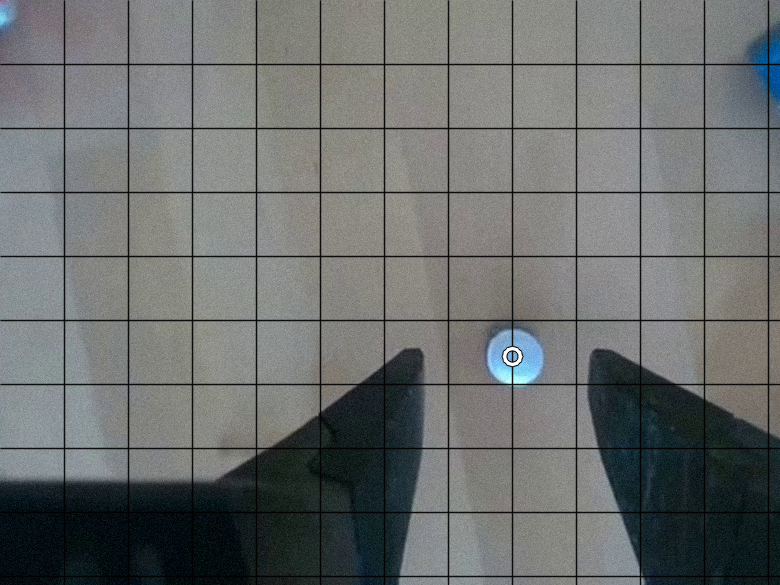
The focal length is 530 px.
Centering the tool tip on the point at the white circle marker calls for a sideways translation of 10 mm to the right.
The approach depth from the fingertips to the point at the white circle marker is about 54 mm.
